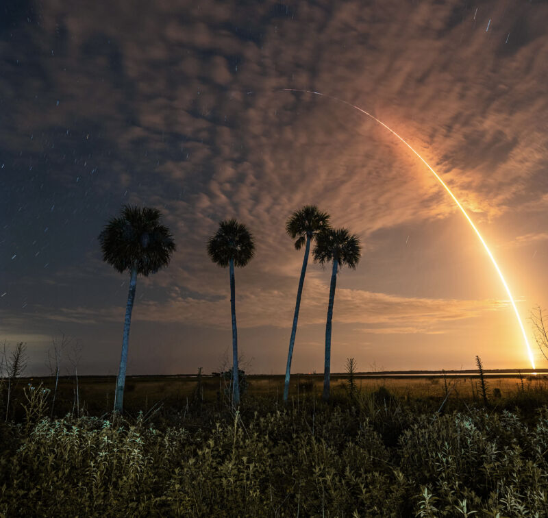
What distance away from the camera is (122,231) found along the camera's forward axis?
30.3 m

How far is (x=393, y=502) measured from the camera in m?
4.77

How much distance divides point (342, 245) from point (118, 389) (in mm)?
21926

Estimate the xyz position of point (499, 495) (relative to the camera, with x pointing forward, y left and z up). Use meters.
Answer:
(5.10, -3.14, -3.30)

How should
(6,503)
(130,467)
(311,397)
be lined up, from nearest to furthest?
(6,503) < (130,467) < (311,397)

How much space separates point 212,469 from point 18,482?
116 inches

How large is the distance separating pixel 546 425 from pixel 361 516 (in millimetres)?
5720

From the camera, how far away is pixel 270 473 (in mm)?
6188

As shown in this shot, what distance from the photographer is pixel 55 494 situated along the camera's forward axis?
5371 mm

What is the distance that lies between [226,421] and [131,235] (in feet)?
72.9

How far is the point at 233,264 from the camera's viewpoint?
34.9 m

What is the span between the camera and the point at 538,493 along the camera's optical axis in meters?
4.21

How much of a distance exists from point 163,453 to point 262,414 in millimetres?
7159

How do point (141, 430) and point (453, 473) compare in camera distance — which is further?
point (141, 430)

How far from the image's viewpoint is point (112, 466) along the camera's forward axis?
261 inches

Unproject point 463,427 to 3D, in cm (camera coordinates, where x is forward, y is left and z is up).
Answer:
(723, -374, -332)

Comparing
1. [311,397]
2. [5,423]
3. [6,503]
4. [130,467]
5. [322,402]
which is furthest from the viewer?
[311,397]

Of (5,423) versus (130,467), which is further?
(5,423)

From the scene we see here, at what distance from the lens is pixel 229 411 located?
13.4m

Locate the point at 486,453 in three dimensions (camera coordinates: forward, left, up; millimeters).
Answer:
(6094, -3539, -3232)

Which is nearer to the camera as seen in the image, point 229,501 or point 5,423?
point 229,501

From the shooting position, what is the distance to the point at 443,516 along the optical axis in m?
4.17

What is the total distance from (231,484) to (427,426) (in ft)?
14.9
